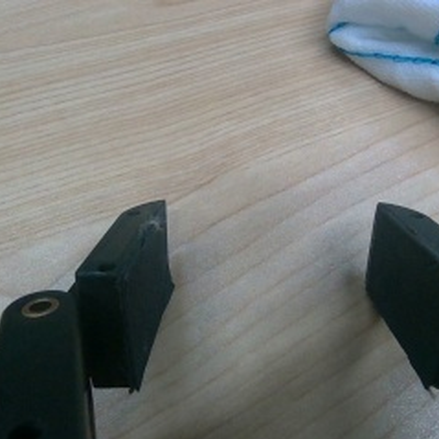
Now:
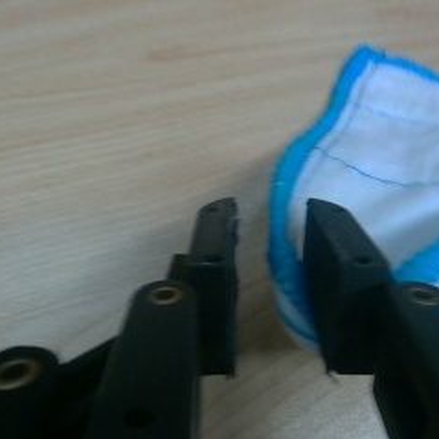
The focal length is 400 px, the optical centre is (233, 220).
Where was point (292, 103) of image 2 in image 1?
[305, 30]
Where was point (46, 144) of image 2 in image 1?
[59, 83]
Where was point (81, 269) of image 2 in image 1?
[96, 189]
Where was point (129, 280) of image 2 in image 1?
[145, 196]
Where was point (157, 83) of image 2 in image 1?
[166, 24]
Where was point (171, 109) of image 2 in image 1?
[181, 44]
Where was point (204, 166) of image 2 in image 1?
[217, 91]
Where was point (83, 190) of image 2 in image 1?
[96, 120]
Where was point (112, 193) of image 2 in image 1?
[125, 121]
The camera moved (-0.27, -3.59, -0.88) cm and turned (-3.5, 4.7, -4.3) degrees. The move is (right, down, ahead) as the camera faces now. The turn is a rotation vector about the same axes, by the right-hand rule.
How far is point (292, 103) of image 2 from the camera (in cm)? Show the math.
In image 1: (305, 30)
Lens distortion: small
Without the rotation = (305, 30) rotated by (3.5, -4.7, 4.3) degrees = (288, 7)
Shift in y = 7 - 103 = -96 px
Pixels from centre = 7 - 220 = -213 px
Depth = (focal length * move down - pixels from centre * move ahead) / shift = (400 * (-3.59) - (-213) * (-0.88)) / (-96) = (-1436 - 187.44) / (-96) = -1623.44 / (-96) = 16.9 cm
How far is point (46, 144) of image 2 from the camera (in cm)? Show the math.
In image 1: (59, 83)
Lens distortion: small
Without the rotation = (59, 83) rotated by (3.5, -4.7, 4.3) degrees = (26, 34)
Shift in y = 34 - 144 = -110 px
Pixels from centre = 34 - 220 = -186 px
Depth = (focal length * move down - pixels from centre * move ahead) / shift = (400 * (-3.59) - (-186) * (-0.88)) / (-110) = (-1436 - 163.68) / (-110) = -1599.68 / (-110) = 14.5 cm
